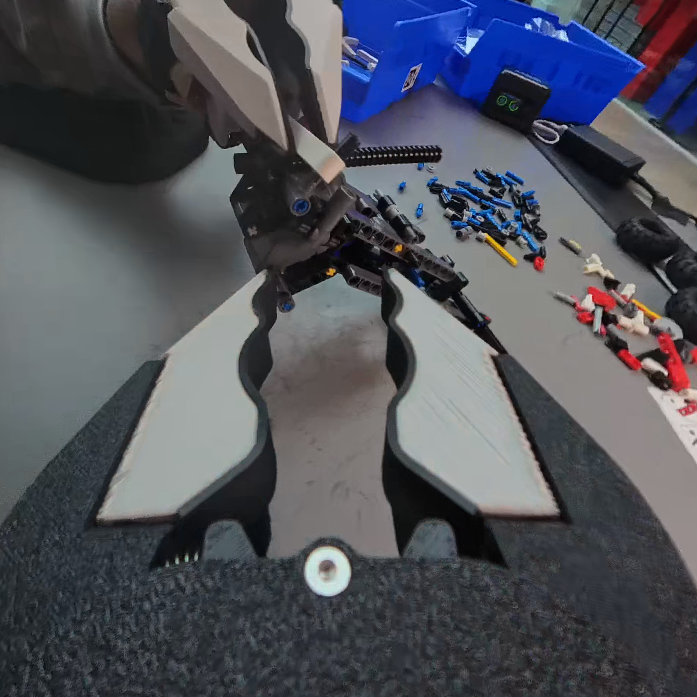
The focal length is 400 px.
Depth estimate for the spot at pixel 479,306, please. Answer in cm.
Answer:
30.4 centimetres
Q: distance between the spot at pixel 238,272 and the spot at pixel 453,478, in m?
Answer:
0.215 metres
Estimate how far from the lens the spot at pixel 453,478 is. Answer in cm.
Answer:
7.1 centimetres
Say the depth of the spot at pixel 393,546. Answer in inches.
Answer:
7.4 inches
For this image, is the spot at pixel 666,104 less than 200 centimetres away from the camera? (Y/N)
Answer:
N
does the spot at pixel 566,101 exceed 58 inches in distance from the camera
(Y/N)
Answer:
N
